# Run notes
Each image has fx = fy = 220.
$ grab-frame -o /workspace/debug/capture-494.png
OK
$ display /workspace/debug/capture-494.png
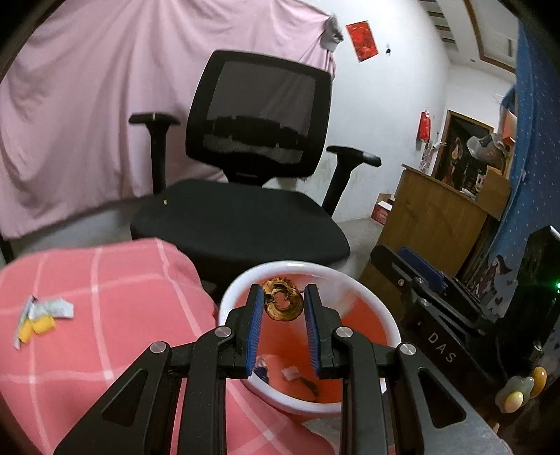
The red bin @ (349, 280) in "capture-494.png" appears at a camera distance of 0.391 m.
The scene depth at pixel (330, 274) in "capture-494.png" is 0.400 m.
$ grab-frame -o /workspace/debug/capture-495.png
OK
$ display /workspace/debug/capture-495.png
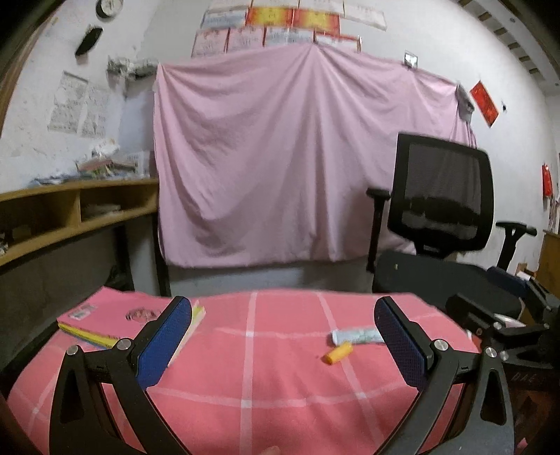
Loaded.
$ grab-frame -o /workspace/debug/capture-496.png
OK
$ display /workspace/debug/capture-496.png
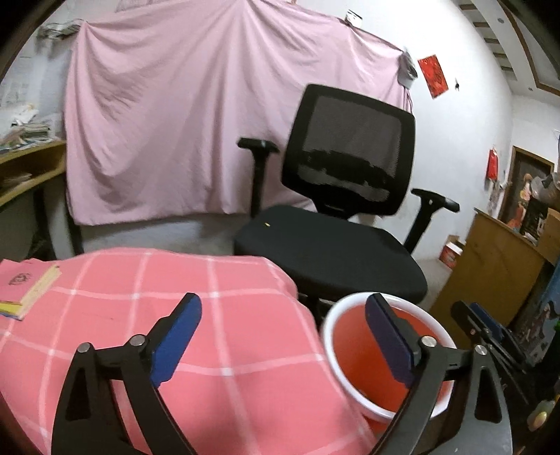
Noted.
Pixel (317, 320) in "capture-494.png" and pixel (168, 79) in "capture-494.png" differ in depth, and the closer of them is pixel (317, 320) in "capture-494.png".
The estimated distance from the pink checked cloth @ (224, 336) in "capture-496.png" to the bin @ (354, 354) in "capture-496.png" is 0.369 m.
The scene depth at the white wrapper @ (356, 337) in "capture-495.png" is 0.229 m.
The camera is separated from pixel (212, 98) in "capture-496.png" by 0.750 m.
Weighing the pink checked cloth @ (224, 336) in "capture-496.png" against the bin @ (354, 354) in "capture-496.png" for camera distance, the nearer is the pink checked cloth.
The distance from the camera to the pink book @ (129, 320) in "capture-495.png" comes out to 0.219 m.
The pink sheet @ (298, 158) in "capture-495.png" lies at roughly 0.944 m from the camera.
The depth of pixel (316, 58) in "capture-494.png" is 0.945 m.
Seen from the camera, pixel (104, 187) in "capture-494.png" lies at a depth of 0.671 m.
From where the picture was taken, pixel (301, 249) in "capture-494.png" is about 0.434 m away.
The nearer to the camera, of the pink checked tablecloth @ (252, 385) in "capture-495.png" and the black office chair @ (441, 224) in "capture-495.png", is the pink checked tablecloth.
